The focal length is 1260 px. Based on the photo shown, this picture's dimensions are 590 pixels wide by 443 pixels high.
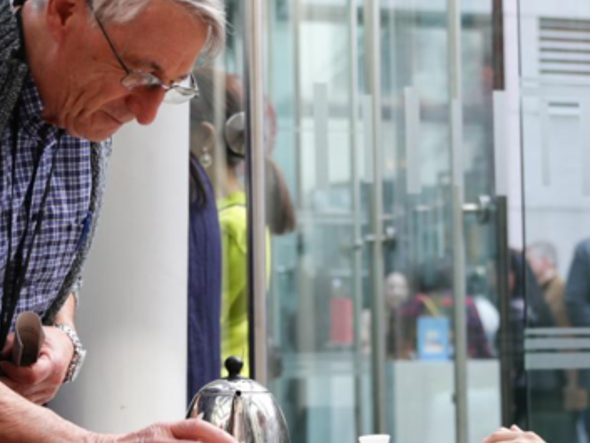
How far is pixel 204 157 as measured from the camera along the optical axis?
418cm

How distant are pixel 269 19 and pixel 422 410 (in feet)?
5.50

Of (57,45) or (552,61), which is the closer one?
(57,45)

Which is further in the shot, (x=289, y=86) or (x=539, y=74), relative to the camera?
(x=289, y=86)

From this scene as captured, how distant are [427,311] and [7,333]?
8.98 ft

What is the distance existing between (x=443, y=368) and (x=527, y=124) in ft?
3.73

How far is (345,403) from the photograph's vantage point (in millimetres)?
4929

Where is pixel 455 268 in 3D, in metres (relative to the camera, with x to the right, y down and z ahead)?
(0.57, 0.17, 4.45)

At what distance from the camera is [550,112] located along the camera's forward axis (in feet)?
12.4

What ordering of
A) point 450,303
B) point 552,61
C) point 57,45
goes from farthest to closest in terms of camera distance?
point 450,303 → point 552,61 → point 57,45

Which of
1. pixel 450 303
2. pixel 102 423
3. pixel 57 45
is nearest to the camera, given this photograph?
pixel 57 45

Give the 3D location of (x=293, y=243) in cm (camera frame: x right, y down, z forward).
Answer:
(-1, 8, 493)

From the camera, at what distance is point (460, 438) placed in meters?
4.41

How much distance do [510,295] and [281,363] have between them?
3.58ft

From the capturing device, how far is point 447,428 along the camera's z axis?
4.54m

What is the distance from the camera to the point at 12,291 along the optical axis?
6.68 feet

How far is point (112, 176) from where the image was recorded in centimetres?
290

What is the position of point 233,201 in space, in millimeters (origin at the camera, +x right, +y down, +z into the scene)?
(-188, -61, 3861)

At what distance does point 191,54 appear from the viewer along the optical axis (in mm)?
1970

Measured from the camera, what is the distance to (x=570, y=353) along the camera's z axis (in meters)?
3.81

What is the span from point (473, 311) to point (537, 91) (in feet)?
3.04

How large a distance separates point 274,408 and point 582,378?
218cm
